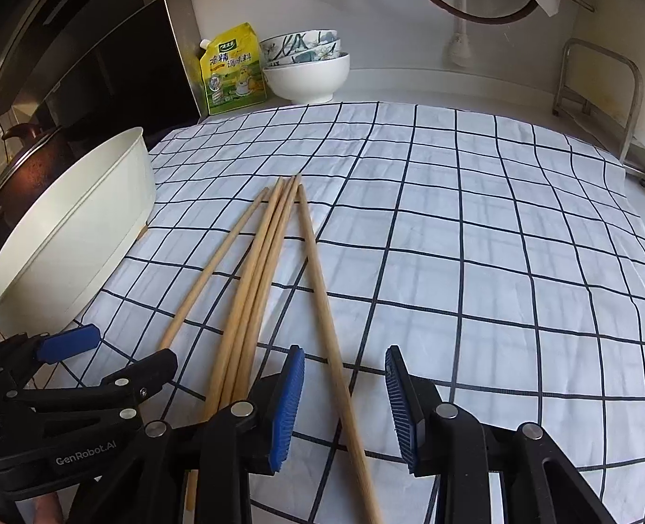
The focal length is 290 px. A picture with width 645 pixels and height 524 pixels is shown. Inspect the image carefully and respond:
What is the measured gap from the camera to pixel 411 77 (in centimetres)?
41.1

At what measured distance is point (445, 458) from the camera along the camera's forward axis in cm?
5.6

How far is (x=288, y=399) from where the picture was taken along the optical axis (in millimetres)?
86

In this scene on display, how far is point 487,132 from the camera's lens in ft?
0.85

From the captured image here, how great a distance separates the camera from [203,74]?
44.9 centimetres

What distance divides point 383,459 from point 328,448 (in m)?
0.03

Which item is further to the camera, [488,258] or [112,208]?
[112,208]

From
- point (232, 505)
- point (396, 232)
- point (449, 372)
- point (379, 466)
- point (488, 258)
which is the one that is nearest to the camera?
point (232, 505)

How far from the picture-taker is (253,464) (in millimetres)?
60

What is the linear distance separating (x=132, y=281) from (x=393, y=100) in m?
0.42

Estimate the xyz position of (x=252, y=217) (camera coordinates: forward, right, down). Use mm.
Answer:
(224, -56, -36)

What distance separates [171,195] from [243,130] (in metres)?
0.14

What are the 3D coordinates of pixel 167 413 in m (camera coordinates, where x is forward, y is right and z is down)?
(0.125, -0.087, 0.079)

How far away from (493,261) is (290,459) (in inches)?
6.27

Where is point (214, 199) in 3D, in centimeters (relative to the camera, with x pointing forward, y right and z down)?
(25.4, -10.2, -6.0)

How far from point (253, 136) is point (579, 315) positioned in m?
0.38

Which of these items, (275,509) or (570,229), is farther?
(570,229)

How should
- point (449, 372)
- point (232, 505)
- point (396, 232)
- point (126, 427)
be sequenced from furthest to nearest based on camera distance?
point (396, 232), point (449, 372), point (126, 427), point (232, 505)

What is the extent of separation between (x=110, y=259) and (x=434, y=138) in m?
0.33

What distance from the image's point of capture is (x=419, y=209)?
198mm

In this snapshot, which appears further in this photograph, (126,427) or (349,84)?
(349,84)

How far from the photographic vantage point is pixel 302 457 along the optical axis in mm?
105

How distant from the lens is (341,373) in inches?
5.04
